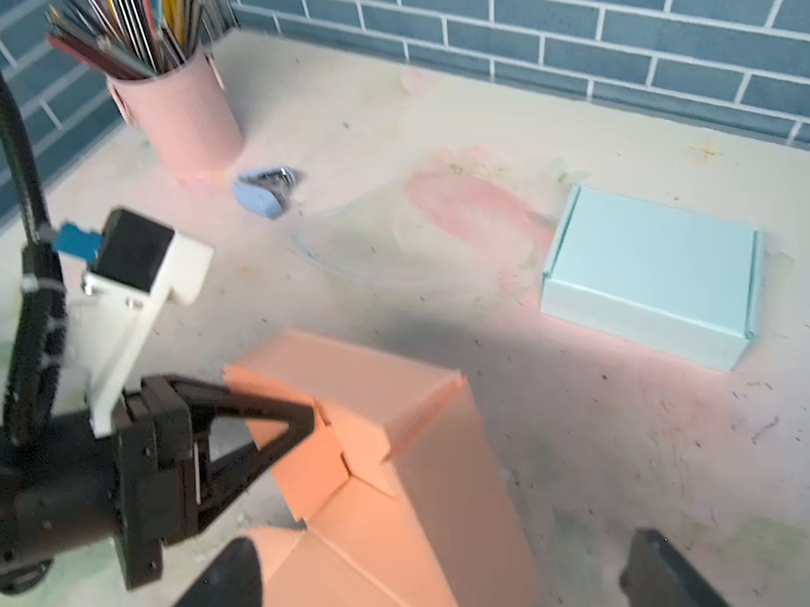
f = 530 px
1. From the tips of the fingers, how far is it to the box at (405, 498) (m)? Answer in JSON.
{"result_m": 0.083}
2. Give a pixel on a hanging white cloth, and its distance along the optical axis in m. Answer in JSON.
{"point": null, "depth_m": null}
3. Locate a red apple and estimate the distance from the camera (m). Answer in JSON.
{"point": null, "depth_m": null}
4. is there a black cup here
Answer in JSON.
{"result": false}
